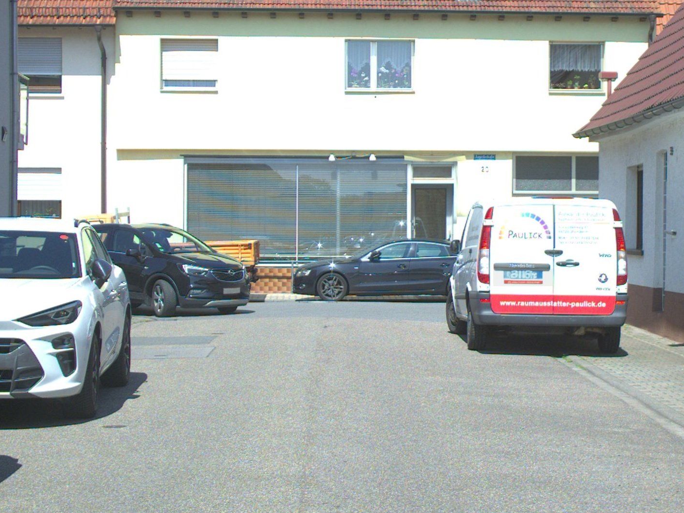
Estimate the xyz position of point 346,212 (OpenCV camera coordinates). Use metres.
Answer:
(0.11, -1.01, 38.50)

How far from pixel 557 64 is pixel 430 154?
3589mm

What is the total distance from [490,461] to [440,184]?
28.2m

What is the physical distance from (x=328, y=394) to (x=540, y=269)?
210 inches

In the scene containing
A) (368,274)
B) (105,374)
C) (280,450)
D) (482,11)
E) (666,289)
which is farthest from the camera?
(482,11)

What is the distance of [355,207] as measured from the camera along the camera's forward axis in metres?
38.5

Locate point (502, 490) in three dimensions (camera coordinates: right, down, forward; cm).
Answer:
(94, 136, 971)

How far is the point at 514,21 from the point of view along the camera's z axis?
38140 mm

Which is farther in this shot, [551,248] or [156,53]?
[156,53]

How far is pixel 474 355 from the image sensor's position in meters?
19.5

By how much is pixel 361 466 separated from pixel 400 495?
1.09 meters

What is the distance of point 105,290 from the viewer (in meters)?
13.7

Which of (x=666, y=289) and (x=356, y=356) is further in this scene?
(x=666, y=289)

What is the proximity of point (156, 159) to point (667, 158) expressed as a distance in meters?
17.1

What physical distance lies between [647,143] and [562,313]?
7.10 m

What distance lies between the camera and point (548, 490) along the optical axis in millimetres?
9708

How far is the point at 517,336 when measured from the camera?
20.2 metres

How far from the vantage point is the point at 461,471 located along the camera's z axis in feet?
33.7

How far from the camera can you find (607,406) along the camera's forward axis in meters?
14.5

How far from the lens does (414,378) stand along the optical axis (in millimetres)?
16591

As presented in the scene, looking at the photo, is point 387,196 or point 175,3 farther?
point 387,196

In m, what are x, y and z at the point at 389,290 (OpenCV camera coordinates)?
(1.01, 0.73, 35.45)

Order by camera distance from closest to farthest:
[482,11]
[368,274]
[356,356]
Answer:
[356,356] → [368,274] → [482,11]
